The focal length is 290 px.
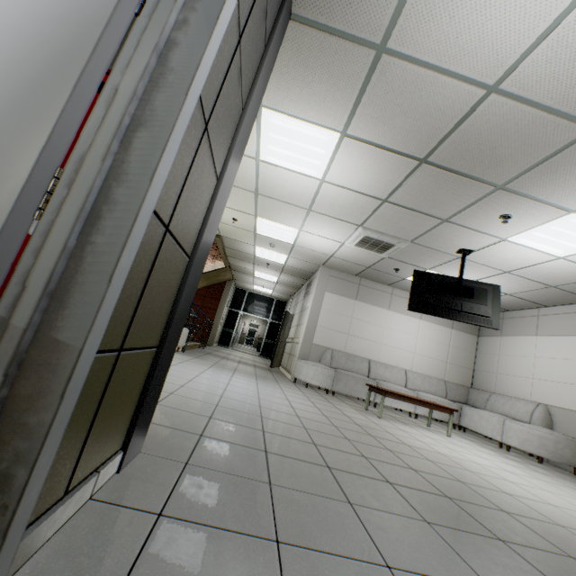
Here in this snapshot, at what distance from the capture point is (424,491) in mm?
2262

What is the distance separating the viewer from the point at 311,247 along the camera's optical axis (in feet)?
23.3

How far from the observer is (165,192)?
1.06 metres

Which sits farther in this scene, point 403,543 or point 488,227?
point 488,227

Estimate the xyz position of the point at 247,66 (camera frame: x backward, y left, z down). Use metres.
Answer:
(-1.62, 0.23, -1.25)

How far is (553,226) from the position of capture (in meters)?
3.90

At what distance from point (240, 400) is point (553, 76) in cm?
432

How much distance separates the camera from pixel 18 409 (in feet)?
2.43

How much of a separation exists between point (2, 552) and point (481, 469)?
451 cm

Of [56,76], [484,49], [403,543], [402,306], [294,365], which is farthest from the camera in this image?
[402,306]

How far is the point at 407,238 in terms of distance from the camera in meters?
5.35

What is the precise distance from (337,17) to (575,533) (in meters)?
4.45

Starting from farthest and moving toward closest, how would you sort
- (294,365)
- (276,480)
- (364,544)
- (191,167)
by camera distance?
(294,365), (276,480), (364,544), (191,167)

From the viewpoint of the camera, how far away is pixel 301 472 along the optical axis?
1.97 metres

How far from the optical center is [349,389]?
6891 mm

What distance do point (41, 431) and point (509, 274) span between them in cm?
697

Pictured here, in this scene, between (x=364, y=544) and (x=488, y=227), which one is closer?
(x=364, y=544)

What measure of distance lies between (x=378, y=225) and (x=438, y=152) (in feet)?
6.48

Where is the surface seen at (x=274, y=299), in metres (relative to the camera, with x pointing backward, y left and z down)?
(-16.02, 0.78, 0.63)

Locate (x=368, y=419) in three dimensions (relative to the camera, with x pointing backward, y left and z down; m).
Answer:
(-4.91, -1.37, 2.25)

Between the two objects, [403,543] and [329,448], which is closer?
[403,543]

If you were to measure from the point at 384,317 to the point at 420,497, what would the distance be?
253 inches

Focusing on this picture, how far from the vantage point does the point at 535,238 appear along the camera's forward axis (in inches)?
168
